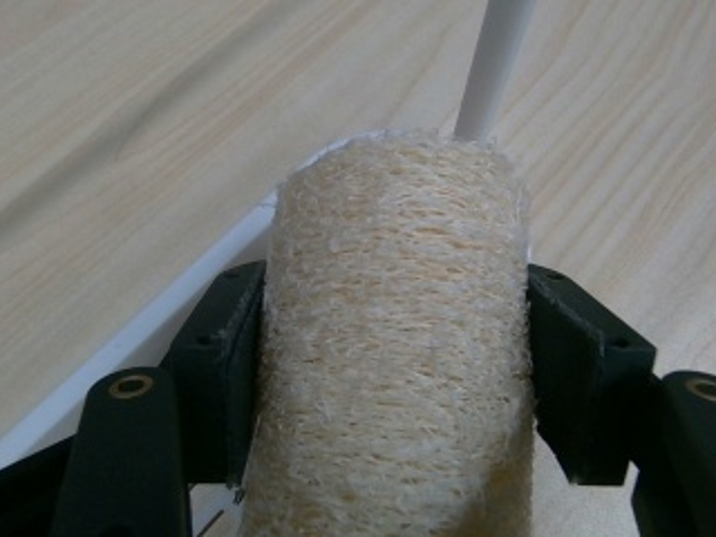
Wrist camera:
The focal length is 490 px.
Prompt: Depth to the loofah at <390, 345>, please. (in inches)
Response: About 2.4 in

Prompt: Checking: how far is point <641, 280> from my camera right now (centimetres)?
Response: About 13.4 cm

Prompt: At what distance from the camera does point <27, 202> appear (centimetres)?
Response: About 14.2 cm

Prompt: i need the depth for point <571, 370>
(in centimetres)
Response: About 7.3 cm

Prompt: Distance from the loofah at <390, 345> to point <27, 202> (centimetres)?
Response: About 13.5 cm

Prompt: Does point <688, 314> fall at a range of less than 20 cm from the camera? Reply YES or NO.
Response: YES

